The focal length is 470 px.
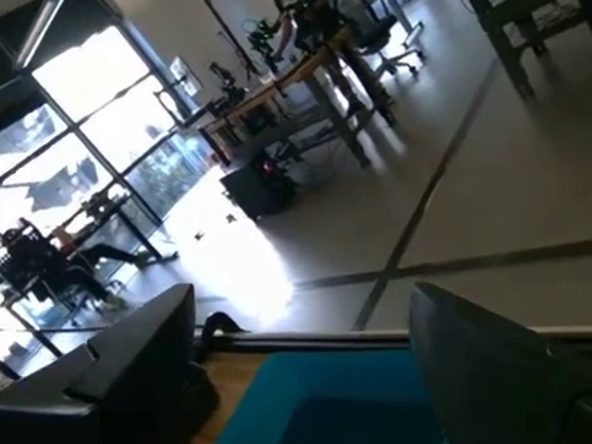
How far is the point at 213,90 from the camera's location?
5007 mm

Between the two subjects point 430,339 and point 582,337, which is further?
point 582,337

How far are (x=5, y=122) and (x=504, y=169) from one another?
4.629 meters

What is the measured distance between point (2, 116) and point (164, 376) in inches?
217.63

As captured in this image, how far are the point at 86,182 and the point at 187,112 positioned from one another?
4.398ft

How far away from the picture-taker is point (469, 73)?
3.880 m

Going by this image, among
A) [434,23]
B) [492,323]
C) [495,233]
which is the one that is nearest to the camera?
[492,323]

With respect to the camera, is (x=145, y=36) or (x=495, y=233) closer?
(x=495, y=233)

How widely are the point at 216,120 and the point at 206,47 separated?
3.819ft

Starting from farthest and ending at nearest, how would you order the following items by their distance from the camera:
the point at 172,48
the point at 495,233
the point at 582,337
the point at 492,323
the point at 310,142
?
the point at 172,48
the point at 310,142
the point at 495,233
the point at 582,337
the point at 492,323

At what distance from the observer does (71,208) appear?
4.855 meters

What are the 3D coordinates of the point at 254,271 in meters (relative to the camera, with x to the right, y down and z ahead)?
(-0.299, 0.347, 3.317)

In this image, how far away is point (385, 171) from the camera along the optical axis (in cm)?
332.6

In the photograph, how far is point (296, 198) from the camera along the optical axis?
3982mm

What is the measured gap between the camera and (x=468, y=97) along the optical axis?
11.418 ft

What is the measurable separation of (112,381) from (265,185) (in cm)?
409.4

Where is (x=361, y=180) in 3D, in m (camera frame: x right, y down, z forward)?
(0.467, -0.303, 3.463)

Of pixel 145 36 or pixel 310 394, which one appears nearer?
pixel 310 394

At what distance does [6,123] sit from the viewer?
462.3 cm

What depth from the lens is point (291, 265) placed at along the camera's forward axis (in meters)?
3.026

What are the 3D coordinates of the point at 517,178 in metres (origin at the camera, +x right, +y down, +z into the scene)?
(1.044, -0.204, 2.289)

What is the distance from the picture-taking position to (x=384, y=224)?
2721 millimetres

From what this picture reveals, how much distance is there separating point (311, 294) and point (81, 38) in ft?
13.704
